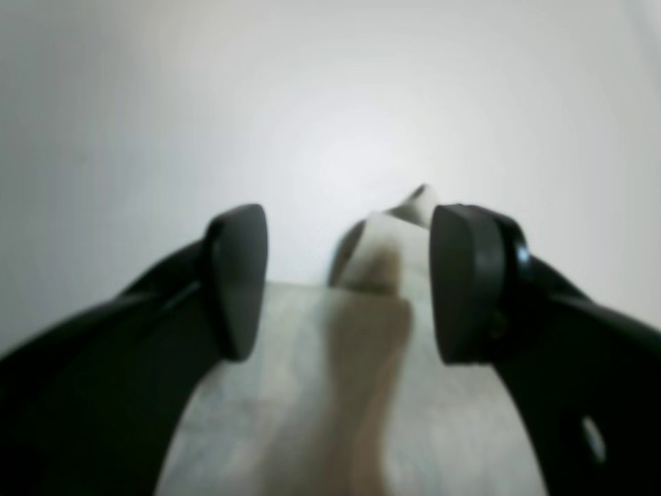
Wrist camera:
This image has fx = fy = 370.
the point at (372, 206) observed depth	15.8 centimeters.
the point at (82, 69) observed depth	14.8 centimeters.
the point at (472, 309) observed depth	7.8 centimeters.
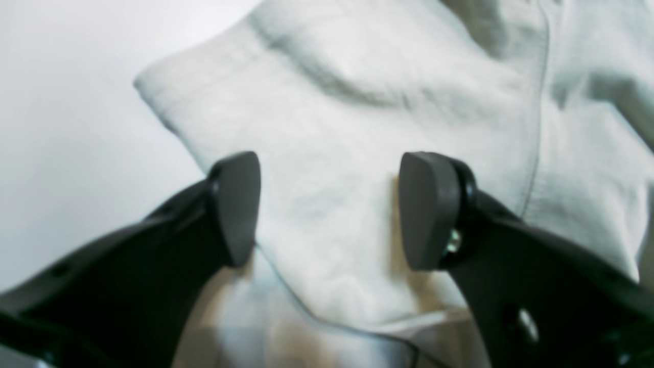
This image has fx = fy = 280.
the point at (532, 85) observed depth	13.9 centimeters.
the point at (102, 213) observed depth	10.3 centimeters.
the point at (614, 171) observed depth	13.6 centimeters.
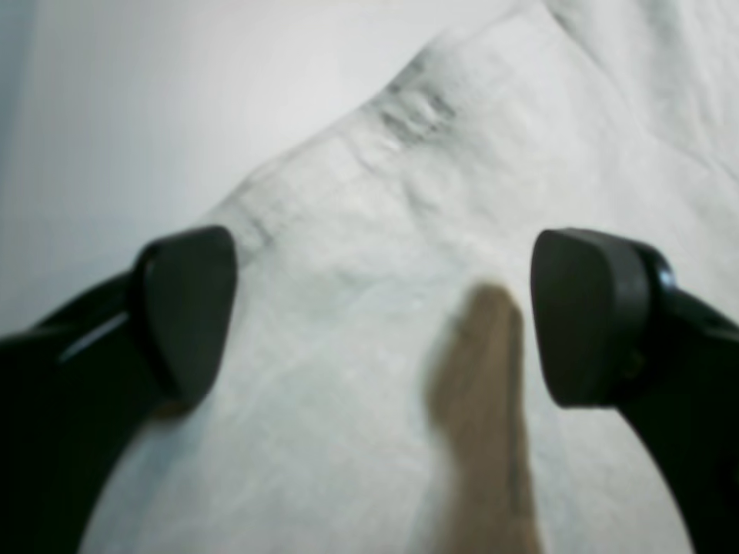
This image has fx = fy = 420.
the point at (587, 311) observed depth	7.2 centimeters.
the point at (26, 50) observed depth	12.6 centimeters.
the point at (576, 265) observed depth	7.6 centimeters.
